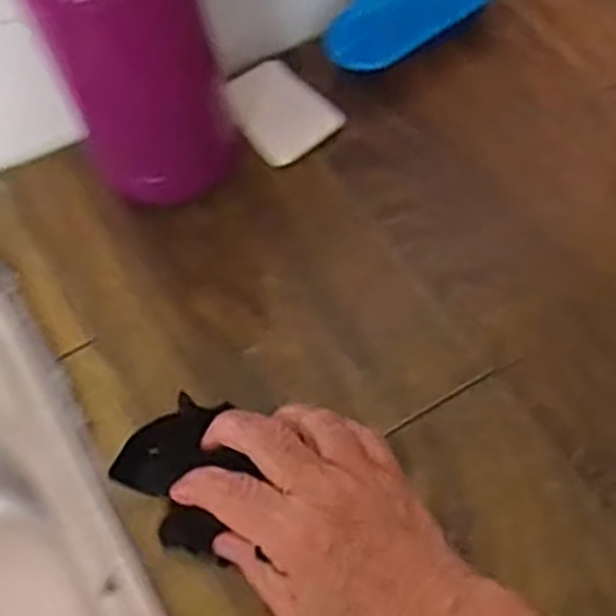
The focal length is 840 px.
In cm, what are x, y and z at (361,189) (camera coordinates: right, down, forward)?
(3.3, -7.2, 51.8)

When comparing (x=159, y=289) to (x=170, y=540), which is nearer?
(x=170, y=540)

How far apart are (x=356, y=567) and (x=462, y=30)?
373 millimetres

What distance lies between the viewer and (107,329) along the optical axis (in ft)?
1.575

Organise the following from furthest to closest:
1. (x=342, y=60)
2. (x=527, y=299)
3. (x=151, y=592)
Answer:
(x=342, y=60), (x=527, y=299), (x=151, y=592)

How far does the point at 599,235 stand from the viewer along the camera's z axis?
0.480 metres

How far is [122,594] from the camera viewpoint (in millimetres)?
407

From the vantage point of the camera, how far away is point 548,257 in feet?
1.561

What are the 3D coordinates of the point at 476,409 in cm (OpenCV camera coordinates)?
(8.9, 5.3, 43.4)

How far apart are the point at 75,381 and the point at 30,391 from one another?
0.078 ft

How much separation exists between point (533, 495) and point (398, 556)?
0.304ft

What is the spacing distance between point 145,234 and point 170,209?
2.2 centimetres

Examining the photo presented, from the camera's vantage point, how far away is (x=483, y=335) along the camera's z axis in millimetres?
456

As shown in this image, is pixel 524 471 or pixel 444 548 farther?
pixel 524 471

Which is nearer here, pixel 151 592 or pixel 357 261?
pixel 151 592

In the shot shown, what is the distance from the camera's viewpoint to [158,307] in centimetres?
48.4

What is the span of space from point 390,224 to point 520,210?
0.078 m

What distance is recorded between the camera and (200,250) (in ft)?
1.661

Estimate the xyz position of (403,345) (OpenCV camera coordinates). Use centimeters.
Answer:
(5.3, 2.1, 45.8)

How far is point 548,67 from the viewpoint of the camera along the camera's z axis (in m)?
0.551

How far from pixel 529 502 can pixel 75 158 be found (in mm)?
348

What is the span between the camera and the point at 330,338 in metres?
0.464

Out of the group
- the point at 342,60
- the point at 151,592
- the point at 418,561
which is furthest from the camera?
the point at 342,60
